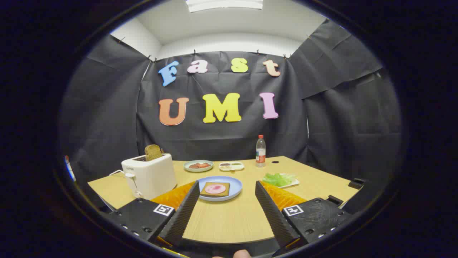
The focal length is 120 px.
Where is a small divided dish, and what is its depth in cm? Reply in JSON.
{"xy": [231, 166], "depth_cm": 70.5}
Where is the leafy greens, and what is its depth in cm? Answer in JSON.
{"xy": [277, 178], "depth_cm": 43.1}
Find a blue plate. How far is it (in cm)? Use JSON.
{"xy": [236, 187], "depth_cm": 40.2}
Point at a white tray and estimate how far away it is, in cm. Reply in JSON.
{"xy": [292, 183], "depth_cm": 37.7}
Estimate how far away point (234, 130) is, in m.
1.051
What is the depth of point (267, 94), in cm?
106.4
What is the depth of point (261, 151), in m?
0.688
